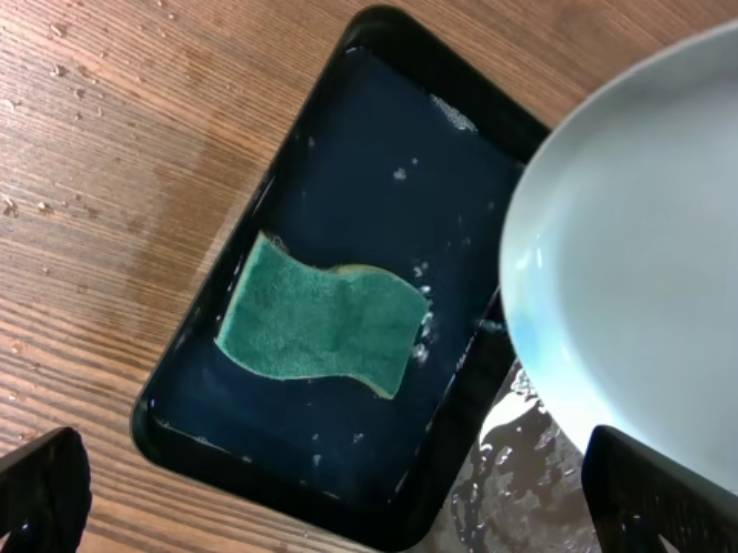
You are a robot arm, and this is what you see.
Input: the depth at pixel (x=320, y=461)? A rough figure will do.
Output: 12 in
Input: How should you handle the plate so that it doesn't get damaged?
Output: Grip it gently but firmly by the rim, since it may be wet and slippery.
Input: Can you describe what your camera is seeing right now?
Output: A green, wavy-shaped sponge sits in a black tray of water on a wet wooden surface, with a pale plate at the right and dark gripper fingers at the bottom corners.
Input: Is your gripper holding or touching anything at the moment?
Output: The right finger appears to be against the edge of the pale plate, but nothing is clearly gripped between the two fingers.
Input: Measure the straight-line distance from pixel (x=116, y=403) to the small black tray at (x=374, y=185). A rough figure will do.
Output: 8 in
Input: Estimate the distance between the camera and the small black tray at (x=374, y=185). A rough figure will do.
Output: 12 in
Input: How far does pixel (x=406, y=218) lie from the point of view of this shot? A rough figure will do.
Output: 13 in
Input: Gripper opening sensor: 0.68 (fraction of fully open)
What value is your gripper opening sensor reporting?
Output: It is reporting 0.68 of fully open.
